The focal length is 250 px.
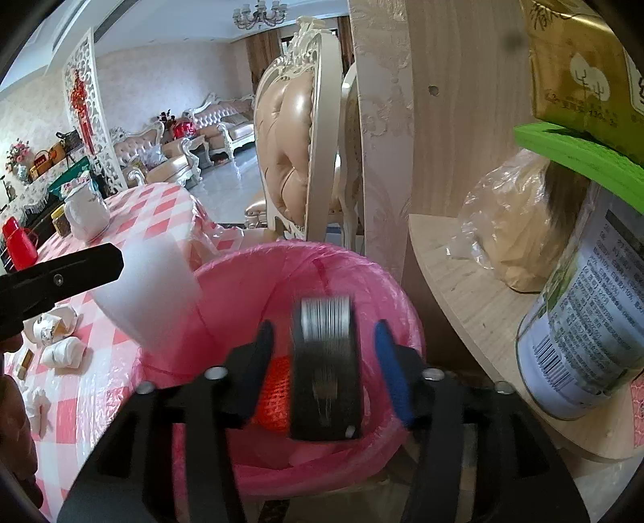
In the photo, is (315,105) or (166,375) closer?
(166,375)

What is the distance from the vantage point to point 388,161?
25.0cm

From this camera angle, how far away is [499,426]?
0.149 ft

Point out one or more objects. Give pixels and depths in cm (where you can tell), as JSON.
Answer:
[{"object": "foam block", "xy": [149, 290]}, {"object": "shelf", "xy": [483, 298], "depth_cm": 16.1}, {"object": "tin can", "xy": [584, 342]}, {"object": "bin", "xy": [322, 479]}]

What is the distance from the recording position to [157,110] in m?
2.630

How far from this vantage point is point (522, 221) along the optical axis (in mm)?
133

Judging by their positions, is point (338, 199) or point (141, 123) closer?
point (338, 199)

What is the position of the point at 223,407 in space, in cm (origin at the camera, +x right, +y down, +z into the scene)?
(-3.1, 4.3, 6.2)

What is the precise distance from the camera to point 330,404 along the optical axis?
0.315ft

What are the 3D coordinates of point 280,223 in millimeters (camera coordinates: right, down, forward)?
(-155, -148, 845)

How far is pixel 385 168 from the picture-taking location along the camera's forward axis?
0.257 meters

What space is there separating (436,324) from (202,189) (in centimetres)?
332.7

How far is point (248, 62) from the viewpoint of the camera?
12.951 ft

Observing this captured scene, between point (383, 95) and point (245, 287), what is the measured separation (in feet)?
0.847

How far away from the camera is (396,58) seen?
0.170 m

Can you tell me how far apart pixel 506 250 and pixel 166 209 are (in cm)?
57.0

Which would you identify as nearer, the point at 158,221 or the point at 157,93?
the point at 158,221

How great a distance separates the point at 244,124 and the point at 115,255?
15.152ft
